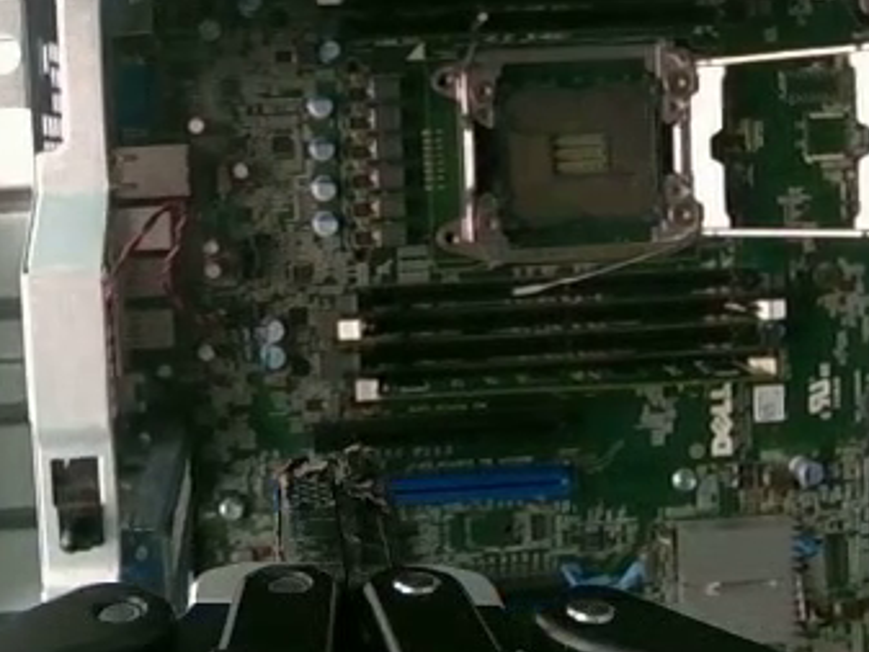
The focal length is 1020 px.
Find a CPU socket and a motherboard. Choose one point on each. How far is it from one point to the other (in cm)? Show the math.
CPU socket: at (573, 132), depth ≈ 36.0 cm
Motherboard: at (537, 217), depth ≈ 36.0 cm
Offset in the image plane ≈ 3.3 cm
Depth offset = 36.0 - 36.0 = 0.0 cm
Straight-line distance = √(offset in the image plane² + depth offset²) = √(3.3² + 0.0²) = 3.3 cm
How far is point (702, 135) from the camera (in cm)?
35.4
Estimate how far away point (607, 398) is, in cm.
36.6
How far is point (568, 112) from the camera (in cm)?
36.0
